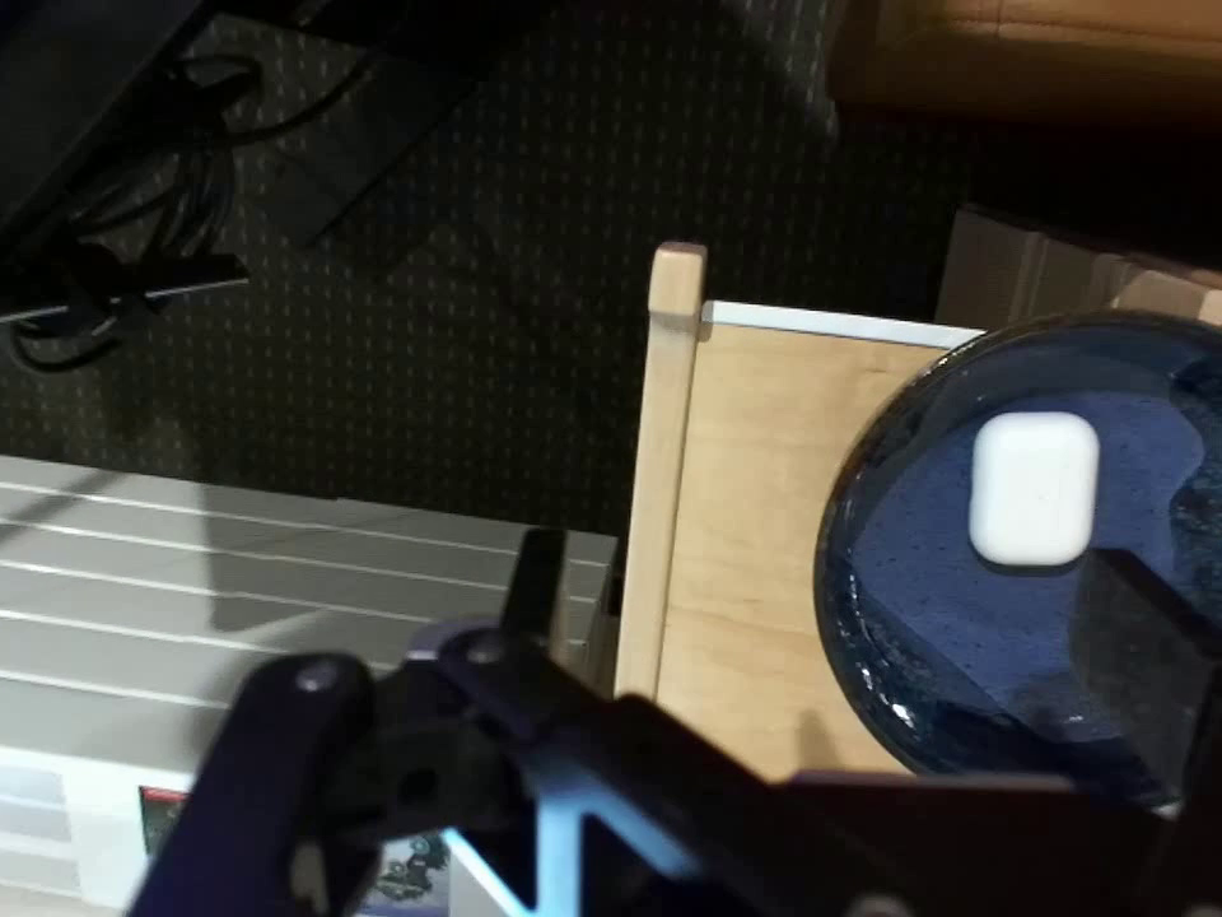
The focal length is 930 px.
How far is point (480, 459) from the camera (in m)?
1.18
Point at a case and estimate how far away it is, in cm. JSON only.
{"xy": [1035, 487], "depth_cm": 35.7}
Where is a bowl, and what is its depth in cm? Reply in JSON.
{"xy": [929, 623], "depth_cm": 38.9}
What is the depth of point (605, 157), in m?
1.05
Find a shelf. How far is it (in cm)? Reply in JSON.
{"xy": [765, 508], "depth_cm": 39.7}
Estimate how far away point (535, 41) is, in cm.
102.0
